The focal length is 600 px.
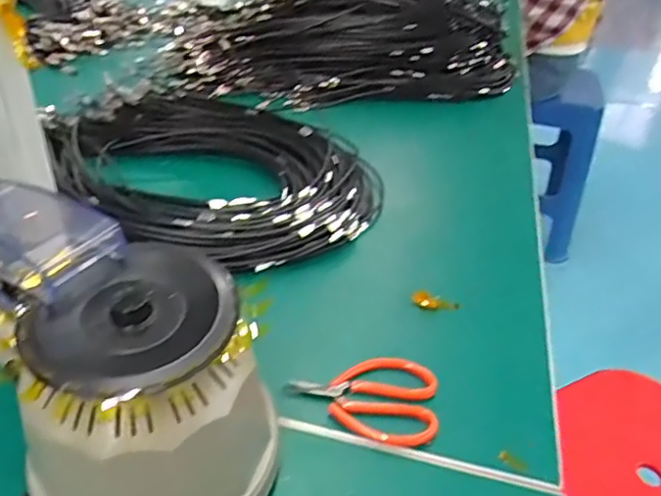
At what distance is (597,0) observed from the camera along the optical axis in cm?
148.6

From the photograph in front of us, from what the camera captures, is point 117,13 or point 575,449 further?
point 117,13

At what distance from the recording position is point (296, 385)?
46.6cm

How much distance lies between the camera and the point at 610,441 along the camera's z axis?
776mm

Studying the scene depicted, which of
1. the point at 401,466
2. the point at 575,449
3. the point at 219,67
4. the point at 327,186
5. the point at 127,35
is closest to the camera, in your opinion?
the point at 401,466

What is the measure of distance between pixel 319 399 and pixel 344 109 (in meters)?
0.591

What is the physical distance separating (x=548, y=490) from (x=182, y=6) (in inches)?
41.35

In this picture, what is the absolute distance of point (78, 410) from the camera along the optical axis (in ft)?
0.978

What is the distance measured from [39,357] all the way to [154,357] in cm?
5.7

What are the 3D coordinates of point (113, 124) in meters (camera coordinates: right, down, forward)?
(-0.283, -0.161, 0.761)

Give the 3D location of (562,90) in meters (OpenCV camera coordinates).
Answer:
(0.647, -0.440, 1.715)

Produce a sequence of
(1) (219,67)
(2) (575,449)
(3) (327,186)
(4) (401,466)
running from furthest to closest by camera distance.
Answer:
(1) (219,67)
(2) (575,449)
(3) (327,186)
(4) (401,466)

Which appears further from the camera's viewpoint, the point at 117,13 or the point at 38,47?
the point at 117,13

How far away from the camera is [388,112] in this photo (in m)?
0.939

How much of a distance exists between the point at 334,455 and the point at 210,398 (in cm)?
13.8

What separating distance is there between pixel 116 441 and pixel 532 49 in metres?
1.538

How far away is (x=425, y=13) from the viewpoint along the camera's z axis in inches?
36.78

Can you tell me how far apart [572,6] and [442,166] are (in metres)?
0.784

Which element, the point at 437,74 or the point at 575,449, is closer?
the point at 575,449

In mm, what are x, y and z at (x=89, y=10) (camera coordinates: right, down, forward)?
(-441, -435, 1066)

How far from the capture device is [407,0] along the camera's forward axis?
92.7cm

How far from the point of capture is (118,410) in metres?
0.298

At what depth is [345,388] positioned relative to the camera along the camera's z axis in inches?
18.41
